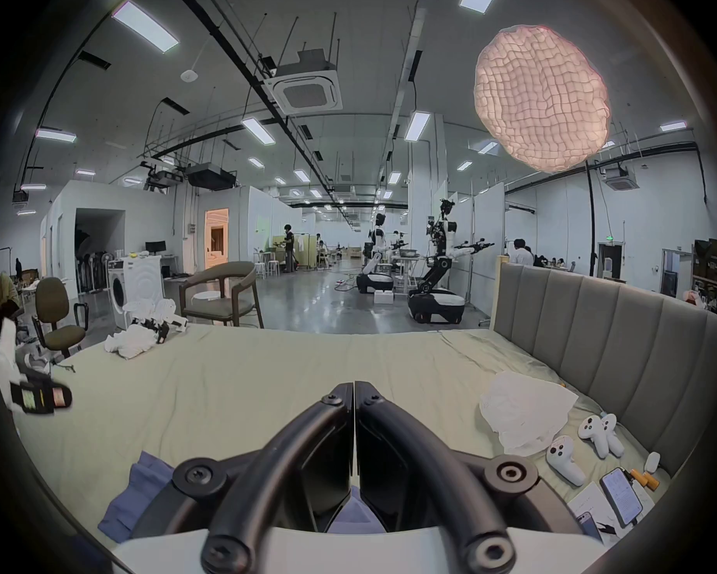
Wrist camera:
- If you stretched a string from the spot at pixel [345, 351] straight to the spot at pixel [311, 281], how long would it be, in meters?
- My estimate is 4.827 meters.
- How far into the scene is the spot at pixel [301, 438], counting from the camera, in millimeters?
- Around 61 millimeters.
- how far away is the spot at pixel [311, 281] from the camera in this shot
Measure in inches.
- It's about 216.5 inches away.
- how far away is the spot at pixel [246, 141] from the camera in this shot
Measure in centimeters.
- Estimated at 542.4 centimeters.
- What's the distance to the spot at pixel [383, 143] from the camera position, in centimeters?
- Depth: 612.5 centimeters.
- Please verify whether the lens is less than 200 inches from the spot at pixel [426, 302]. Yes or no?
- yes
